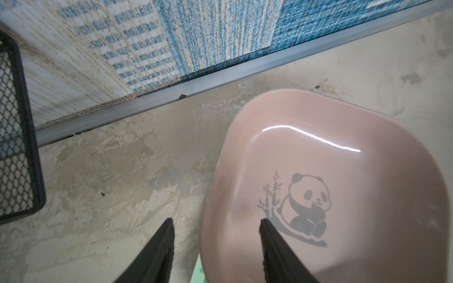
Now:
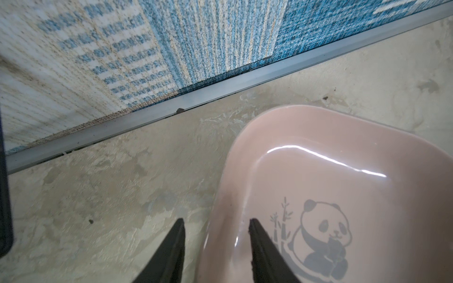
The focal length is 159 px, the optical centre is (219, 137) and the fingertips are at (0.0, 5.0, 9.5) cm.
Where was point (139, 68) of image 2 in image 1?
[146, 55]
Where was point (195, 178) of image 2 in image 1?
[197, 157]
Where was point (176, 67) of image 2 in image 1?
[180, 54]
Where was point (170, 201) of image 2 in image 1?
[174, 178]
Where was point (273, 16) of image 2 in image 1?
[271, 8]
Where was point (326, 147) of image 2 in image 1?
[314, 128]
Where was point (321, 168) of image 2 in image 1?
[308, 146]
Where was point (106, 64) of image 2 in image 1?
[116, 49]
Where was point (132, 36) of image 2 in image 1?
[141, 24]
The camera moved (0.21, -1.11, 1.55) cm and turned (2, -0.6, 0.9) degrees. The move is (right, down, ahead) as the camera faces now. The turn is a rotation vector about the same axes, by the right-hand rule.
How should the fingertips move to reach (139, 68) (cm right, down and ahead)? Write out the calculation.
Same point in image 1: (146, 55)
Lens distortion: small
With the camera's turn undone = (146, 55) rotated by (-2, 0.6, -0.9) degrees = (148, 63)
Parallax in x = 148 - 139 = 9 px, too small to triangulate
Depth by eye ≈ 16.5 cm
Right of the camera ≈ -8.2 cm
Down from the camera ≈ -6.6 cm
From the fingertips = (right, down, depth) - fingertips = (-8.2, -6.6, 16.5) - (0.0, 5.0, 9.5) = (-8.2, -11.6, 7.0) cm
Would closing now pinch that exact spot? no
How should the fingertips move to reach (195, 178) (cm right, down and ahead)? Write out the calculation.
Same point in image 1: (197, 157)
Lens distortion: small, but non-square pixels can throw off triangulation
Depth by eye ≈ 15.7 cm
Right of the camera ≈ -2.3 cm
Down from the camera ≈ 3.8 cm
From the fingertips = (right, down, depth) - fingertips = (-2.3, 3.8, 15.7) - (0.0, 5.0, 9.5) = (-2.3, -1.2, 6.2) cm
Would closing now pinch that exact spot? no
